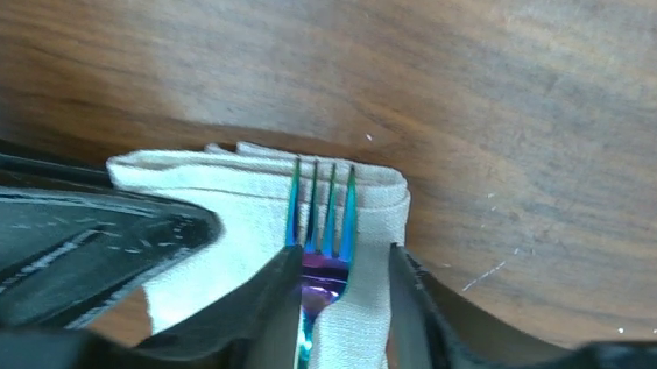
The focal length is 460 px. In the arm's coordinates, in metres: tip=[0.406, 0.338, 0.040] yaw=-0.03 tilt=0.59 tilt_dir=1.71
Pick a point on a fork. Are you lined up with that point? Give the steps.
Fork: at (324, 277)
Where the gripper would land: (344, 253)
Offset right in the image ≈ -0.007 m
Offset up in the image ≈ -0.009 m
Image right, in the arm's axes = (cos(yaw), sin(yaw)) = (cos(-0.03), sin(-0.03)) = (1.000, -0.030)
Image up, in the arm's axes = (-sin(yaw), cos(yaw)) = (0.030, 1.000)
Move = offset right × image right + offset up × image up = -0.007 × (1.000, -0.030) + (-0.009) × (0.030, 1.000) = (-0.007, -0.009) m
Goal = tip + move = (0.406, 0.338) + (-0.007, -0.009) = (0.399, 0.329) m
Length of the move = √((-0.007)² + (-0.009)²) = 0.011 m
Lined up (within 0.02 m)? 0.011 < 0.02, so yes
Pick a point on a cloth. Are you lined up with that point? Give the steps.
Cloth: at (241, 184)
Where the gripper would land: (344, 253)
Offset right in the image ≈ -0.033 m
Offset up in the image ≈ 0.023 m
Image right, in the arm's axes = (cos(yaw), sin(yaw)) = (cos(-0.03), sin(-0.03)) = (1.000, -0.030)
Image up, in the arm's axes = (-sin(yaw), cos(yaw)) = (0.030, 1.000)
Move = offset right × image right + offset up × image up = -0.033 × (1.000, -0.030) + 0.023 × (0.030, 1.000) = (-0.032, 0.024) m
Goal = tip + move = (0.406, 0.338) + (-0.032, 0.024) = (0.374, 0.362) m
Length of the move = √((-0.032)² + 0.024²) = 0.040 m
Lined up (within 0.02 m)? 0.040 ≥ 0.02, so no
